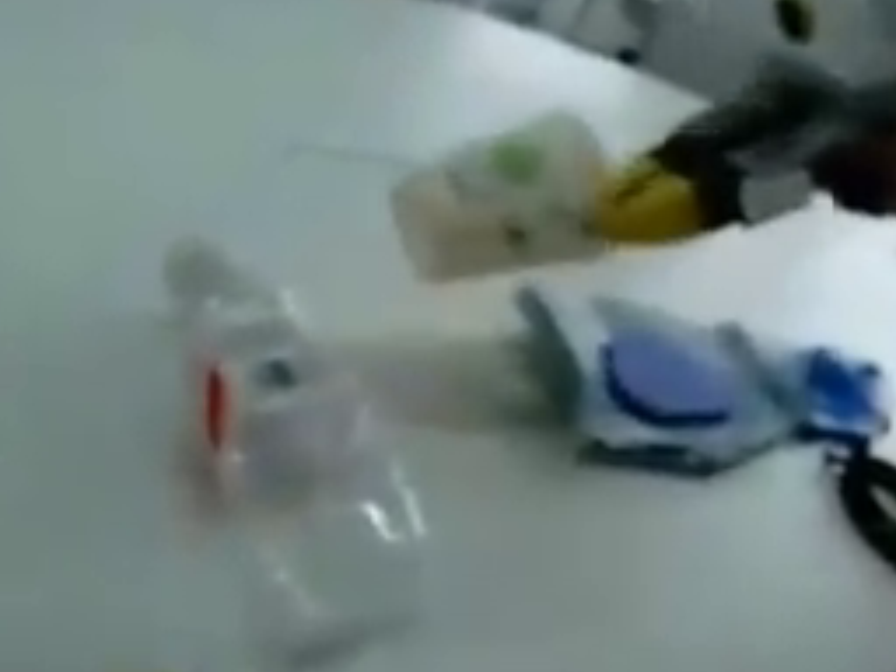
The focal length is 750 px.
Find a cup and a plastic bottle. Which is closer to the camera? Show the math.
Cup: pixel (505, 204), depth ≈ 30.0 cm
Plastic bottle: pixel (320, 509), depth ≈ 26.6 cm
Depths: 26.6 < 30.0
Closer to the camera: plastic bottle
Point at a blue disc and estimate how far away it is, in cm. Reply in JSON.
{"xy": [670, 386], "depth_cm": 44.4}
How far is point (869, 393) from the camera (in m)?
0.574
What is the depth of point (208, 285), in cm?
27.9
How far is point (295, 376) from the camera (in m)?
0.246
